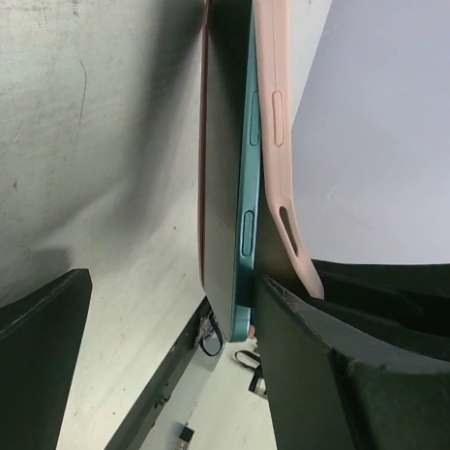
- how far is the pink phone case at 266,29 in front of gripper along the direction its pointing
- Close to 6.1 centimeters.
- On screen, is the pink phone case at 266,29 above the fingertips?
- Yes.
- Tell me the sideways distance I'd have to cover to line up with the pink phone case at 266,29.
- Close to 3.4 centimeters right.
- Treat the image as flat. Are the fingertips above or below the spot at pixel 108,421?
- The fingertips appear above the spot at pixel 108,421 in the image.
